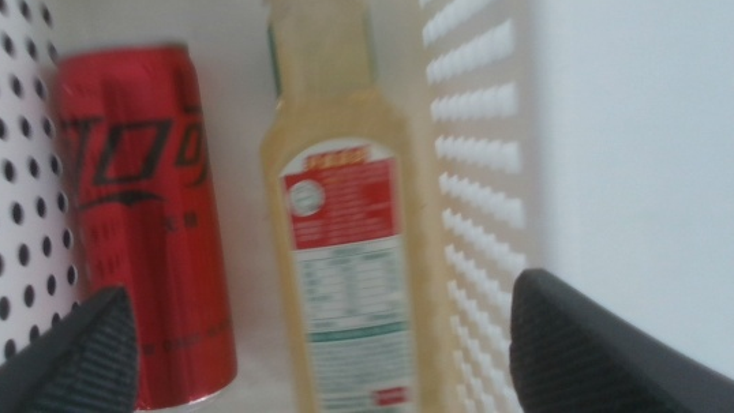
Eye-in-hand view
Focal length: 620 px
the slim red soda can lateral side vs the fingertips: Left.
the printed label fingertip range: 9.1 cm.
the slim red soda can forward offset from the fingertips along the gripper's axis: 10.3 cm.
